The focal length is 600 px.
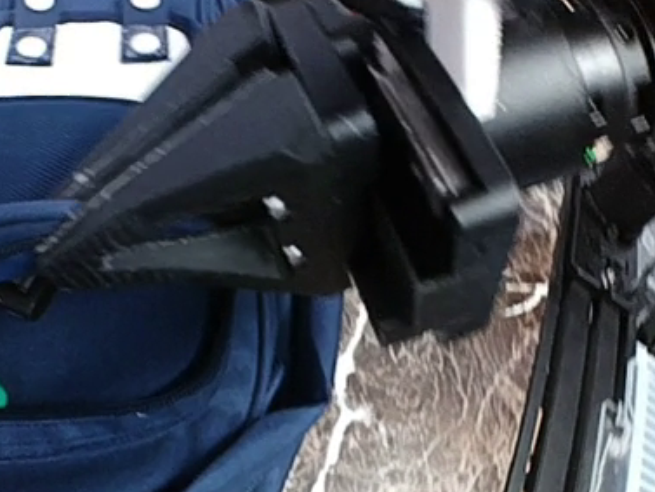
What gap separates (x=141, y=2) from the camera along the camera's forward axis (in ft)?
0.977

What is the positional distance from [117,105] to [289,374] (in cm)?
13.9

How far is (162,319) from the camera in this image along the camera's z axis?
0.672 feet

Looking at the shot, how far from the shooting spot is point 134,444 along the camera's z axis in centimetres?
17.9

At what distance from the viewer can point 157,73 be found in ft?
0.912

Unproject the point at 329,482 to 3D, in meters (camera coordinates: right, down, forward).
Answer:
(0.001, 0.110, 0.264)

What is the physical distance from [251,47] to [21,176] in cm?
14.0

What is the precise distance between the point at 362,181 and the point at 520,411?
0.261 metres

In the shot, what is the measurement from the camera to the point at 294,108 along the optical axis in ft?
0.369

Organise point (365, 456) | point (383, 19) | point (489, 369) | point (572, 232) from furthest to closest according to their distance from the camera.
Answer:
point (572, 232)
point (489, 369)
point (365, 456)
point (383, 19)

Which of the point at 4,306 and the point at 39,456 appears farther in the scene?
the point at 4,306

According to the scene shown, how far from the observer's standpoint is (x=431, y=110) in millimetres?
110

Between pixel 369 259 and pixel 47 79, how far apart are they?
0.666 ft

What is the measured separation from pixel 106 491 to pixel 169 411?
0.034 m

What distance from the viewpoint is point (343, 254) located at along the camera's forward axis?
0.472 feet

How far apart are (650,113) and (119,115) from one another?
20.6cm

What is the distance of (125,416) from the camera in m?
0.181

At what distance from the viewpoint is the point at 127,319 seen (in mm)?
203

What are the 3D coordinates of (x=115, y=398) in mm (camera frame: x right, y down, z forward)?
(-72, 51, 189)

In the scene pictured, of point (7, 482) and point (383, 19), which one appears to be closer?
point (383, 19)

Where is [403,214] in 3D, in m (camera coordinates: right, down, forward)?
(0.015, -0.006, 0.119)

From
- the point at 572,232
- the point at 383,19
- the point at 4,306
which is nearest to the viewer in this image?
the point at 383,19

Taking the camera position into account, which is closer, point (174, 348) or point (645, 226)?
point (174, 348)
